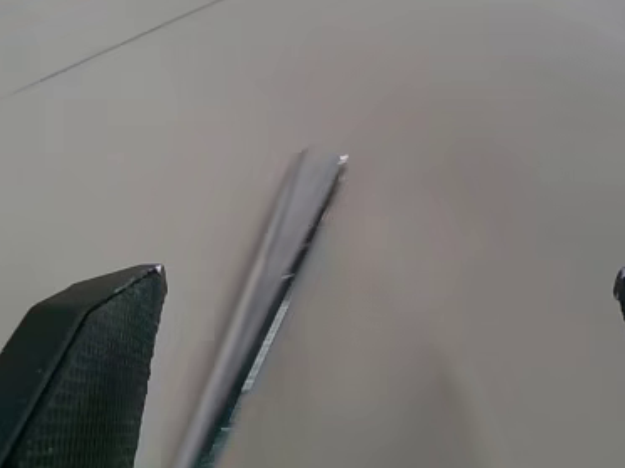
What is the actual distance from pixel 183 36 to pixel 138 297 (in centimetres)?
11.9

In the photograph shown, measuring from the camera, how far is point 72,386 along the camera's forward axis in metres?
0.068

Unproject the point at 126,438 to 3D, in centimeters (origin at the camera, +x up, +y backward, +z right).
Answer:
(-2.6, -8.3, -2.3)

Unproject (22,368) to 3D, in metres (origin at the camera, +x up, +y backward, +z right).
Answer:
(-0.013, -0.066, -0.029)

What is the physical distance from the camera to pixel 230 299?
14.2 centimetres

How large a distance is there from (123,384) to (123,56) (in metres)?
0.128

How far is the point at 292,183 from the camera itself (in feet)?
0.519

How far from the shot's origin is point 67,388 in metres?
0.067

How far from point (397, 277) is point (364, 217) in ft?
0.057

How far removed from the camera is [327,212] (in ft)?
0.502

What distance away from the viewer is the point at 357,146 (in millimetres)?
164

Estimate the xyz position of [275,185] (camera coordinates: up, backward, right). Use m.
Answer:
(0.012, -0.158, -0.009)

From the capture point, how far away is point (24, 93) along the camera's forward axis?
0.180 m

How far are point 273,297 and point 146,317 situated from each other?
4.9 cm

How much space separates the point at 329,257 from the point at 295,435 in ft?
0.131

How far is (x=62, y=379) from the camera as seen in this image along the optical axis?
0.066 meters

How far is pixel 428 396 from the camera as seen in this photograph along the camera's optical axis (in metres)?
0.126
